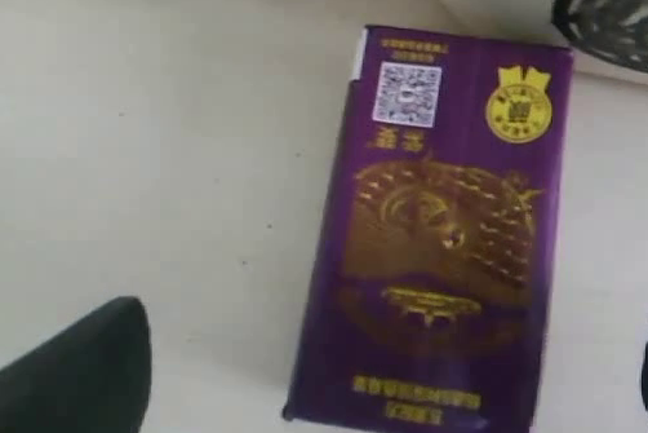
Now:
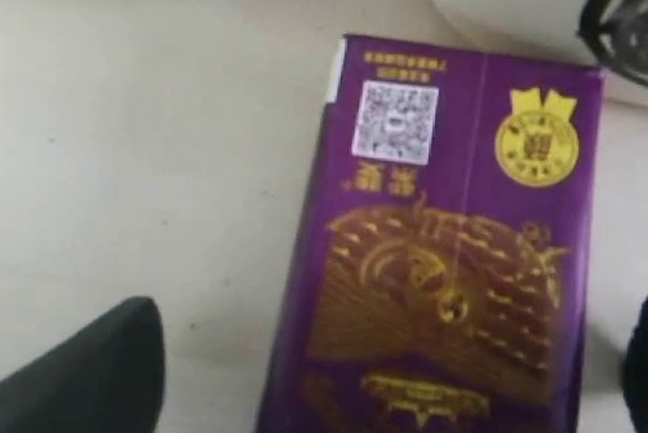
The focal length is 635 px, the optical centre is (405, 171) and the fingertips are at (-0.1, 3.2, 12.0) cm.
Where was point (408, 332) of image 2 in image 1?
[418, 256]
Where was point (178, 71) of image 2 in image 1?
[226, 56]
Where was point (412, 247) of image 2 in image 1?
[421, 192]
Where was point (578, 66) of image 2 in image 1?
[553, 47]
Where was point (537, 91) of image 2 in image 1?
[519, 68]
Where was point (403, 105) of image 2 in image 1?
[413, 81]
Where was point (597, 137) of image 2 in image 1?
[567, 104]
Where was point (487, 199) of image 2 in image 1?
[480, 153]
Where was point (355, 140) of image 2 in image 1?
[375, 109]
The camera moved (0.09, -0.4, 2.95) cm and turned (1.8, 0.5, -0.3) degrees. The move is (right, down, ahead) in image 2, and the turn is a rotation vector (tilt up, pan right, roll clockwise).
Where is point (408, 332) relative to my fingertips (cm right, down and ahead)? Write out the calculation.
Match in image 1: (418, 256)
Lens distortion: small
Without the rotation = (418, 256) rotated by (-1.8, -0.5, 0.3) degrees = (412, 276)
Disparity in y = 276 - 332 = -56 px
Pixels from centre = 276 - 171 = 105 px
Depth = (focal length × move down - pixels from centre × move ahead) / disparity = (635 × (-0.4) - 105 × 2.95) / (-56) = (-254 - 309.75) / (-56) = -563.75 / (-56) = 10.1 cm
Right of the camera = (x - centre x) × depth / focal length = (408 - 405) × 10.1 / 635 = 0.0 cm
Down from the camera = (y - centre y) × depth / focal length = (332 - 171) × 10.1 / 635 = 2.6 cm
From the fingertips = (right, down, depth) - fingertips = (0.0, 2.6, 10.1) - (-0.1, 3.2, 12.0) = (0.1, -0.6, -1.9) cm
Between the fingers? maybe
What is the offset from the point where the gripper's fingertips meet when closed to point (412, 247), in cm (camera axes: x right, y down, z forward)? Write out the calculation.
Match in image 1: (421, 192)
Lens distortion: small
Without the rotation = (421, 192) rotated by (-1.8, -0.5, 0.3) degrees = (415, 212)
Disparity in y = 212 - 247 = -35 px
Pixels from centre = 212 - 171 = 41 px
Depth = (focal length × move down - pixels from centre × move ahead) / disparity = (635 × (-0.4) - 41 × 2.95) / (-35) = (-254 - 120.95) / (-35) = -374.95 / (-35) = 10.7 cm
Right of the camera = (x - centre x) × depth / focal length = (412 - 405) × 10.7 / 635 = 0.1 cm
Down from the camera = (y - centre y) × depth / focal length = (247 - 171) × 10.7 / 635 = 1.3 cm
From the fingertips = (right, down, depth) - fingertips = (0.1, 1.3, 10.7) - (-0.1, 3.2, 12.0) = (0.2, -1.9, -1.3) cm
Between the fingers? no
